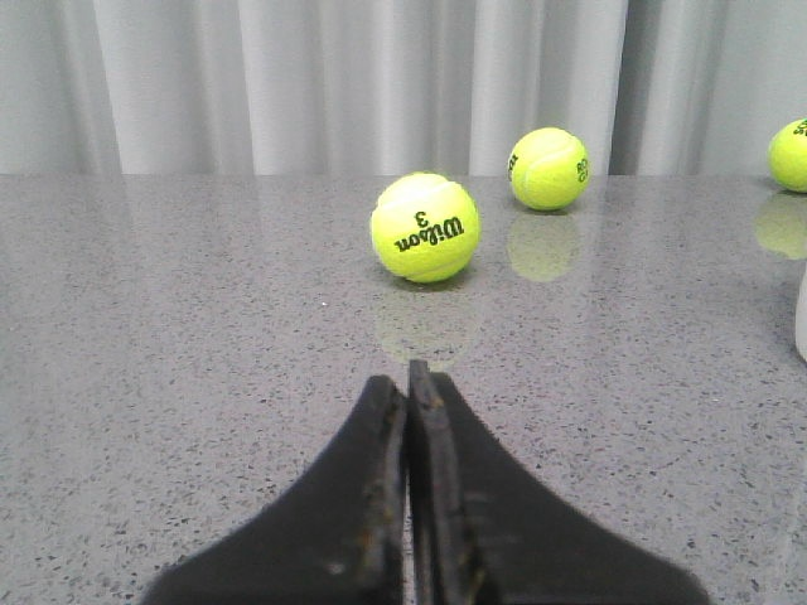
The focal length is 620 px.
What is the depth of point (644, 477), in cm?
22.6
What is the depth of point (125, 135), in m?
0.634
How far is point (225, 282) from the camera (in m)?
0.392
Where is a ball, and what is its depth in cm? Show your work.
Pixel: (424, 221)
Endpoints: (371, 227), (479, 227)
Size in pixels = 479 - 371 = 108 px
Actual size: about 6.5 cm
Depth = focal length * actual size / size in pixels = 620 * 6.5 / 108 = 37.3 cm
